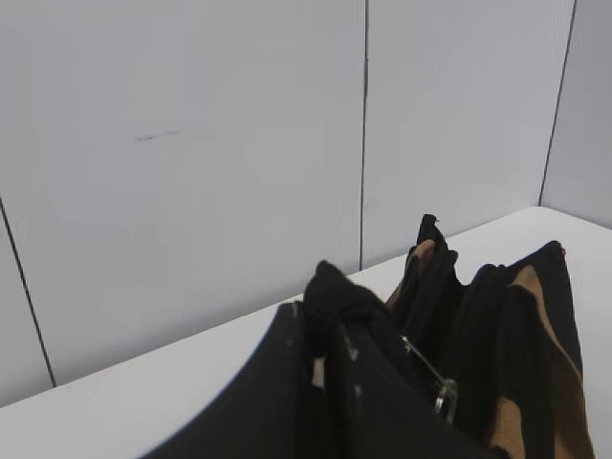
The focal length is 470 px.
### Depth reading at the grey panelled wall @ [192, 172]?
Around 460 millimeters

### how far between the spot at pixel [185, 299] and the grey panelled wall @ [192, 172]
Around 141 millimeters

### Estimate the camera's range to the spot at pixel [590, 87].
Around 716 millimeters

